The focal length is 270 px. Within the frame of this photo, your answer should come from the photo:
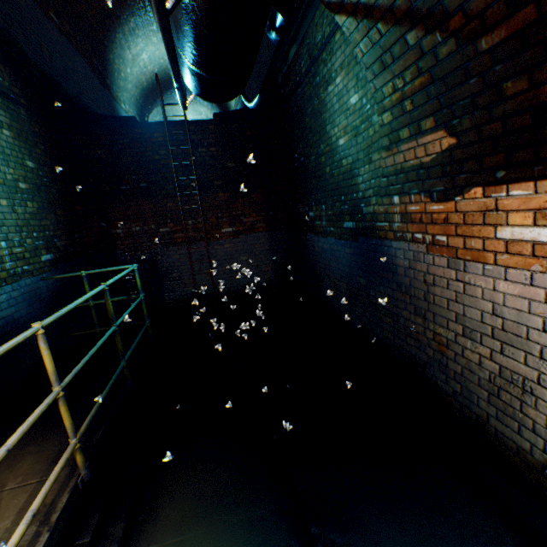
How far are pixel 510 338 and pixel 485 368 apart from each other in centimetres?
37

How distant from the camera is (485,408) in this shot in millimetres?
2184

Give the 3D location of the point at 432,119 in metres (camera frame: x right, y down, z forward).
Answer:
(1.19, -1.15, 2.04)

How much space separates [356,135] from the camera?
11.0ft

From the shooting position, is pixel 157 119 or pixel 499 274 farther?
pixel 157 119

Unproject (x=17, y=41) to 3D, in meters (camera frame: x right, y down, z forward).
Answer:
(-4.33, -3.92, 4.62)

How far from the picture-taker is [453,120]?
6.25 feet

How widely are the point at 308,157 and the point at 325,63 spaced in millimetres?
1413

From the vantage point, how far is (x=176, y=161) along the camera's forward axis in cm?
621

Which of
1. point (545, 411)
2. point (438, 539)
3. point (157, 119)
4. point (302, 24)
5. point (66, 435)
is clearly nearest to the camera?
point (545, 411)

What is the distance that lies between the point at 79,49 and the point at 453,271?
10.1 m

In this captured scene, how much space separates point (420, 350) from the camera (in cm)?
283

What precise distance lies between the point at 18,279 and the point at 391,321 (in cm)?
496

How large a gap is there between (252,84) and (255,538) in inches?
398

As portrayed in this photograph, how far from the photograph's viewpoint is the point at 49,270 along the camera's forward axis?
14.7 feet

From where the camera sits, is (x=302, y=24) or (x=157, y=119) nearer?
(x=302, y=24)

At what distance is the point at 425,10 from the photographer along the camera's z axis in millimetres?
1663

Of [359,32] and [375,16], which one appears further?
[359,32]

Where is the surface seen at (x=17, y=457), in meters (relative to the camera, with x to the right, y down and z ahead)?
(-2.23, 1.60, 2.38)

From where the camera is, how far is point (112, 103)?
372 inches

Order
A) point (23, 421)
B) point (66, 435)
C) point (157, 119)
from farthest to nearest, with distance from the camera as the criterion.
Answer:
point (157, 119) > point (23, 421) > point (66, 435)

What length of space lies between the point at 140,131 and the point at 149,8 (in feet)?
21.9

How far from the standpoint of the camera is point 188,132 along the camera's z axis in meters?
5.91
